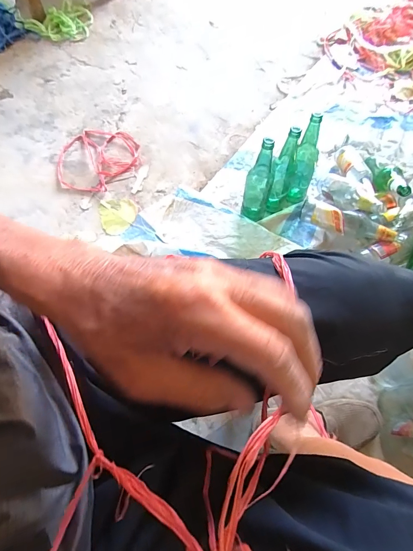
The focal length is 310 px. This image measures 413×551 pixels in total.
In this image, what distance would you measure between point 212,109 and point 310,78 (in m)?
0.450

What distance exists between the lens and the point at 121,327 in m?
0.154

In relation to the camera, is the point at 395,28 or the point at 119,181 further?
the point at 395,28

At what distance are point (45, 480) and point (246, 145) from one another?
3.415 feet

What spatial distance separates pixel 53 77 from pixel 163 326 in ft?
4.989

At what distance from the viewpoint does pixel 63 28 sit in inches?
55.26

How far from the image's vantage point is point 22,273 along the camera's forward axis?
0.179 metres

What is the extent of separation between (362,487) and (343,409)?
450mm

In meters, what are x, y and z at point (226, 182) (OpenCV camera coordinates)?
(0.062, -0.287, 0.963)

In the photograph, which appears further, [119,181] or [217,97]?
[217,97]

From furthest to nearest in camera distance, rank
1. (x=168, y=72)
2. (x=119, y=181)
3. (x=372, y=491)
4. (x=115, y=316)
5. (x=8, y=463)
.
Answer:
(x=168, y=72) > (x=119, y=181) > (x=372, y=491) > (x=8, y=463) > (x=115, y=316)

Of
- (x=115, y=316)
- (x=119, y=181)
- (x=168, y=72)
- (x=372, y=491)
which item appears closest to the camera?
(x=115, y=316)

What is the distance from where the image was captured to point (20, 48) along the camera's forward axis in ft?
4.382

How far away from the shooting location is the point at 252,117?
1.113 meters

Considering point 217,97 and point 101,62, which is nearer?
point 217,97

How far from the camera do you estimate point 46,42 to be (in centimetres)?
137.8

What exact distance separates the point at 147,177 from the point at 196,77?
537mm

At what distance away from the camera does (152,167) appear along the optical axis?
1007 mm

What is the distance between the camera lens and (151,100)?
44.71 inches

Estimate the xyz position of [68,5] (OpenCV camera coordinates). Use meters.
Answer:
(-0.636, -1.243, 1.432)

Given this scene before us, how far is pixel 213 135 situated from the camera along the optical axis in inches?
42.53

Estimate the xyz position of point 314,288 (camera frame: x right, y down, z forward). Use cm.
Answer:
(8.9, 1.0, 25.6)

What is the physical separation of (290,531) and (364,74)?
1555 mm
